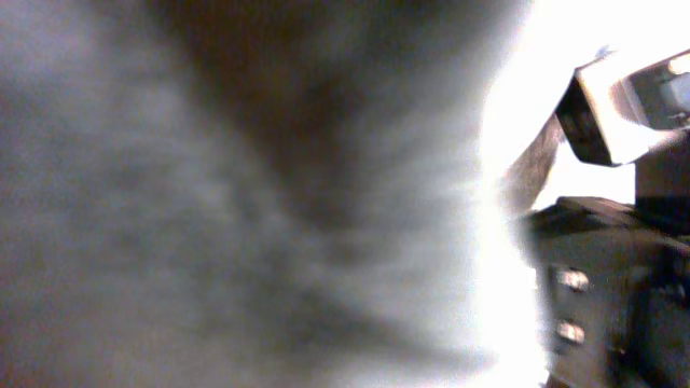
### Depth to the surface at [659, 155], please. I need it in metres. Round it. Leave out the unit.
0.12

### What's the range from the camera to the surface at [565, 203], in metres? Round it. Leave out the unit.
0.16

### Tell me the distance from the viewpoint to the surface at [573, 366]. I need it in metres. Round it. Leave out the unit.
0.13

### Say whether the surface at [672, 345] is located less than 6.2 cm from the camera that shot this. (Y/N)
N

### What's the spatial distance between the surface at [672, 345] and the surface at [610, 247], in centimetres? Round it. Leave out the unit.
4

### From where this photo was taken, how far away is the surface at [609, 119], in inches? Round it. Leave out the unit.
5

